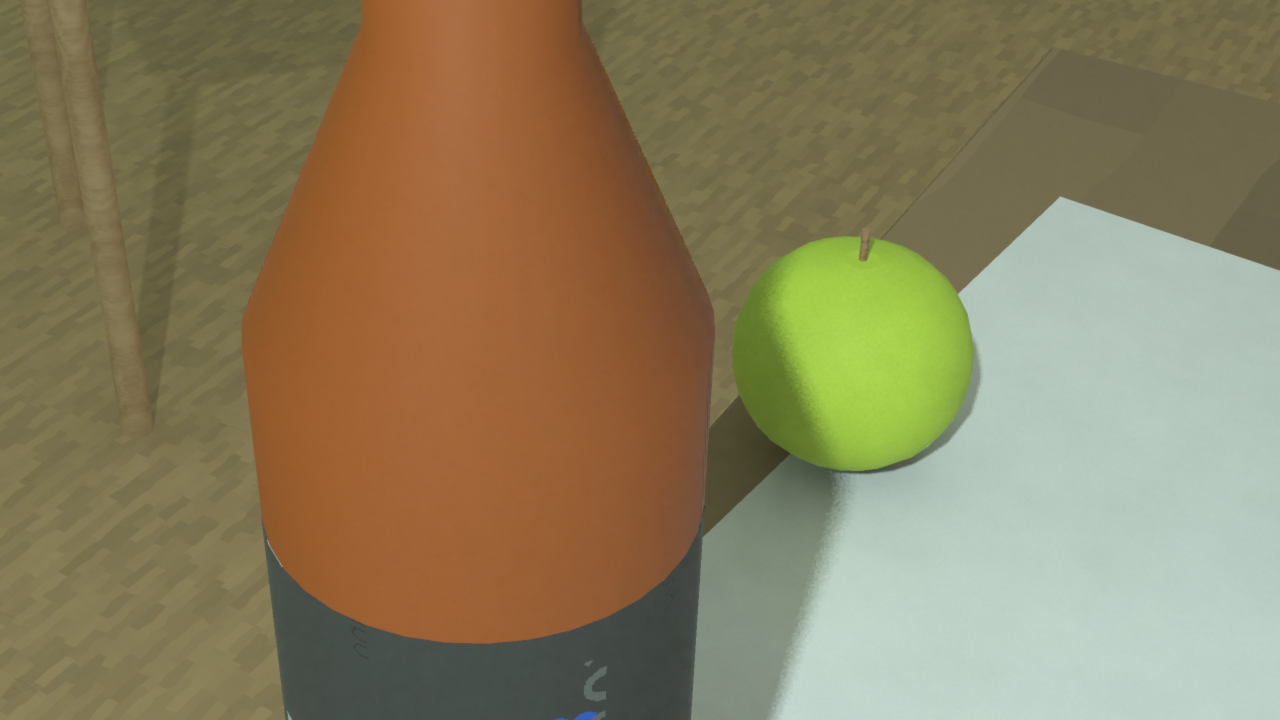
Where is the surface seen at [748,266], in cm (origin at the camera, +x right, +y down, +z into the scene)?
(11.3, -9.8, 190.5)

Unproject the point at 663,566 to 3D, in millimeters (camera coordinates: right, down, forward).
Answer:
(4, 33, 295)

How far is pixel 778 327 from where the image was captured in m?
0.53

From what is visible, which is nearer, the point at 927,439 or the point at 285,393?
the point at 285,393

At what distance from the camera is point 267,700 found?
1.38 metres

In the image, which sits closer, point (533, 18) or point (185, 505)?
point (533, 18)

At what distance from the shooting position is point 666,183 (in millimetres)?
2041

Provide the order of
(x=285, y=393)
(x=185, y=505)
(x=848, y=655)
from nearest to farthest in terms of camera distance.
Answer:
1. (x=285, y=393)
2. (x=848, y=655)
3. (x=185, y=505)

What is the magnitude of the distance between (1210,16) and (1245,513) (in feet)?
6.73

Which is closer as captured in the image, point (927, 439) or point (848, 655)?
point (848, 655)

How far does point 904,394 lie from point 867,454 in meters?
0.02

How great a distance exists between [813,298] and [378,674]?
0.857 feet

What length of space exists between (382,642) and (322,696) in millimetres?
24

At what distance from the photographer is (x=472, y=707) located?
29.2cm

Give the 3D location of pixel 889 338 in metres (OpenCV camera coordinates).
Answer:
(0.071, -0.006, 0.520)

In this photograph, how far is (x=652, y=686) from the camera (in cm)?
30.9

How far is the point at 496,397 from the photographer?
262 millimetres

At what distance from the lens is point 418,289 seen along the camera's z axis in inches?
10.17

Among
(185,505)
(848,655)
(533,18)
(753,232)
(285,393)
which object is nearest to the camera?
(533,18)

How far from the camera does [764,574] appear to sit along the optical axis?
1.713ft

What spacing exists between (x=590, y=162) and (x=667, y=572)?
0.07m

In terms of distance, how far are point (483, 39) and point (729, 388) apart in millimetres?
1484

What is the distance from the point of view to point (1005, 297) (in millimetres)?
645
